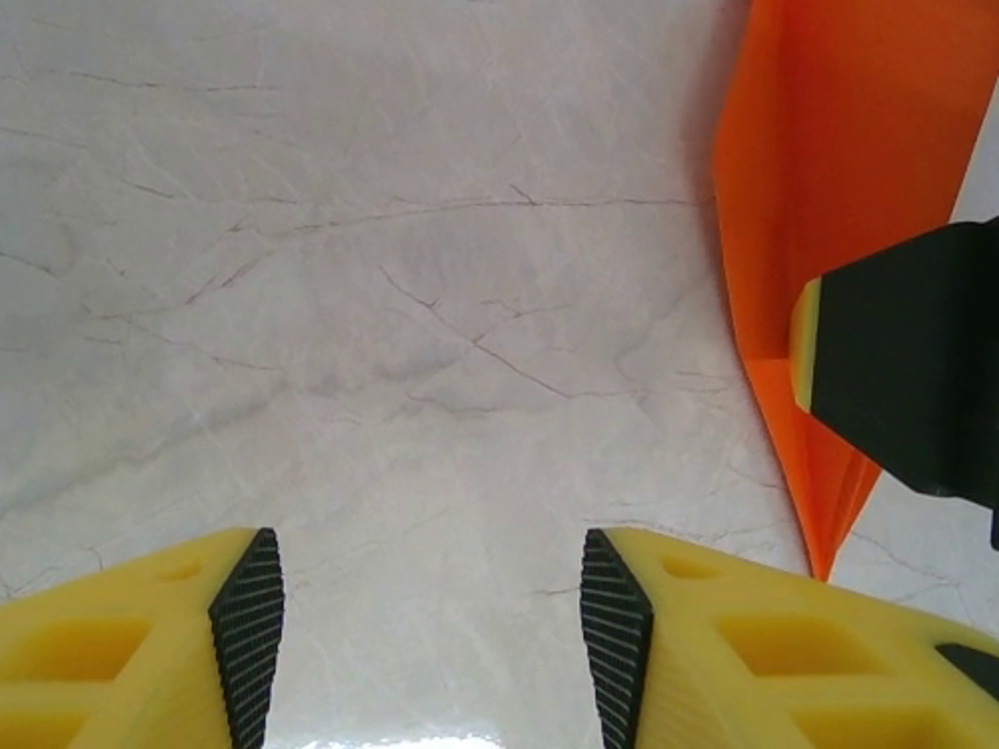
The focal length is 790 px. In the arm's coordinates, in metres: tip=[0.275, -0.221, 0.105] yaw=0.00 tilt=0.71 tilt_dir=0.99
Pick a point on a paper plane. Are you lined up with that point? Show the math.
Paper plane: at (856, 130)
Spot straight below the gripper: (258, 479)
Offset right in the image ≈ 0.160 m
Offset up in the image ≈ 0.090 m
Image right, in the arm's axes = (cos(yaw), sin(yaw)) = (cos(0.00), sin(0.00)) = (1.000, 0.000)
Image up, in the arm's axes = (-sin(yaw), cos(yaw)) = (0.000, 1.000)
Move = offset right × image right + offset up × image up = 0.160 × (1.000, 0.000) + 0.090 × (0.000, 1.000) = (0.160, 0.090) m
Goal = tip + move = (0.275, -0.221) + (0.160, 0.090) = (0.435, -0.131) m
Length of the move = √(0.160² + 0.090²) = 0.184 m
Lined up (within 0.02 m)? 0.184 ≥ 0.02, so no
